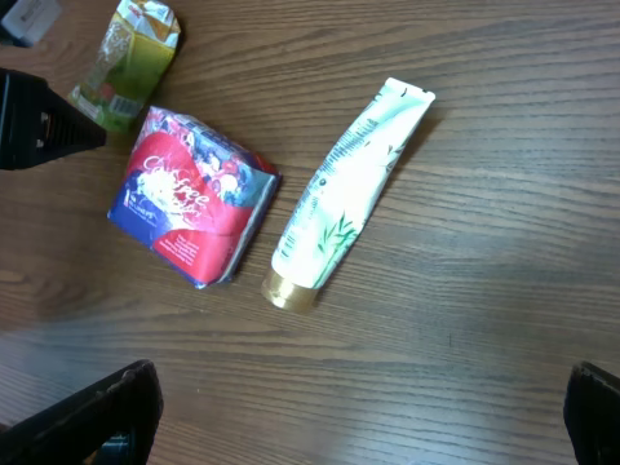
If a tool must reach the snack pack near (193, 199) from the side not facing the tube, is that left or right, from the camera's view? left
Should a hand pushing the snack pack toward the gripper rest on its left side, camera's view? yes
